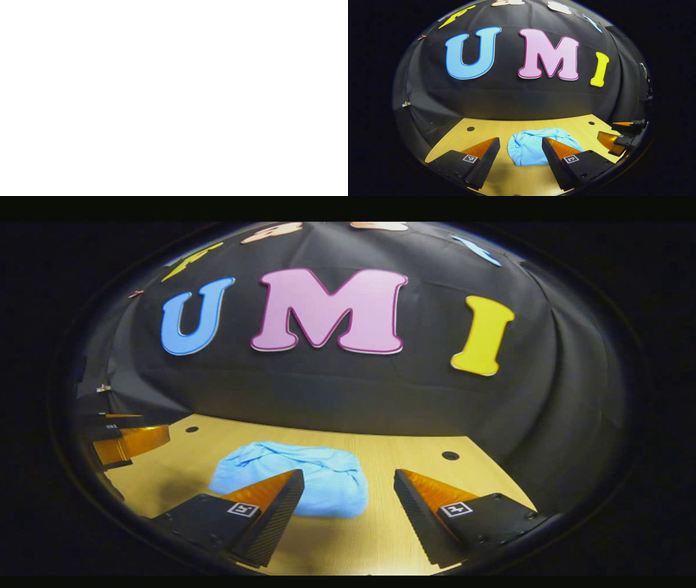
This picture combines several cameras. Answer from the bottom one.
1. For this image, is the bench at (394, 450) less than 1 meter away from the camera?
Yes
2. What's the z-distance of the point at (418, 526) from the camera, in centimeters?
6.6
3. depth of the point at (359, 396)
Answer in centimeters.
49.7
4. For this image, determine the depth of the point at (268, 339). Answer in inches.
16.1
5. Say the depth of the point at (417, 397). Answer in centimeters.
48.8
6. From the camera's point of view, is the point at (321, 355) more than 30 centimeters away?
Yes
